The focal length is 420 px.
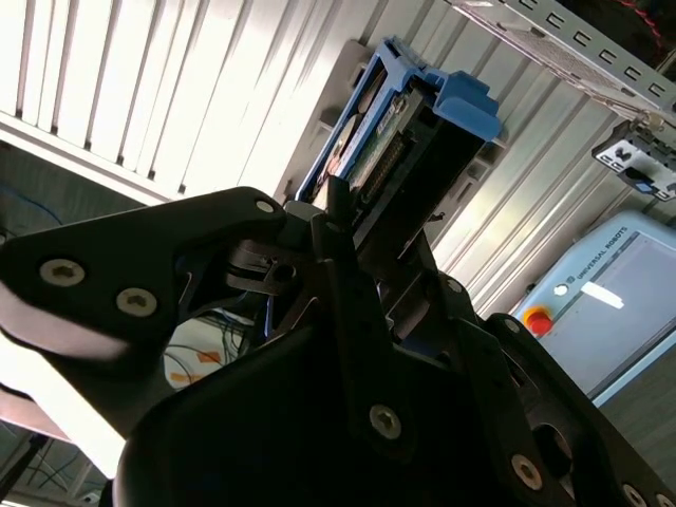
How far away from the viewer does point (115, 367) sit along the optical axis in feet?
0.221

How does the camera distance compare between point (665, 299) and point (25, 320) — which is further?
point (665, 299)

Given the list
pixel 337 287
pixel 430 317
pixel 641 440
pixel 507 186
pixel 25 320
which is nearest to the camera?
pixel 25 320

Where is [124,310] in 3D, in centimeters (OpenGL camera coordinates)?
(-3.5, -1.0, -6.8)

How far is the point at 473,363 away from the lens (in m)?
0.091

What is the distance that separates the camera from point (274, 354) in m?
0.077

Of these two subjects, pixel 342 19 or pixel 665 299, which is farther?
pixel 665 299

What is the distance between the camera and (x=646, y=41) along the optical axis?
278mm

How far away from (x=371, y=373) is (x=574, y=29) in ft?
0.945

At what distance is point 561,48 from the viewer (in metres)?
0.283

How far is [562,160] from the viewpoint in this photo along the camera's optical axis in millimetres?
478

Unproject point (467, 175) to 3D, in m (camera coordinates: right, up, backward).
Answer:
(0.146, 0.084, -0.467)

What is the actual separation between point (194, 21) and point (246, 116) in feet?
0.344

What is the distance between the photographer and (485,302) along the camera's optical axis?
0.589m

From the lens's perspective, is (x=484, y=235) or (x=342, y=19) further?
(x=484, y=235)

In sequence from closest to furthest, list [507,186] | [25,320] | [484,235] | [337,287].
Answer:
1. [25,320]
2. [337,287]
3. [507,186]
4. [484,235]

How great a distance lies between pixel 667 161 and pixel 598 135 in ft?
0.433

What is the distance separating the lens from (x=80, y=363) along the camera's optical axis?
0.067 m

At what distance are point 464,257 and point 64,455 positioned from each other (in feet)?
7.029

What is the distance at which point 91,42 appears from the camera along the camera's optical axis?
43.8 centimetres

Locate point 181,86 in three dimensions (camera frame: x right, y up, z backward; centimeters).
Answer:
(-17.1, 18.2, -45.7)

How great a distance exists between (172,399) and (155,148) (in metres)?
0.496

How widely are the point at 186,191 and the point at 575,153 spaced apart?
0.466 m
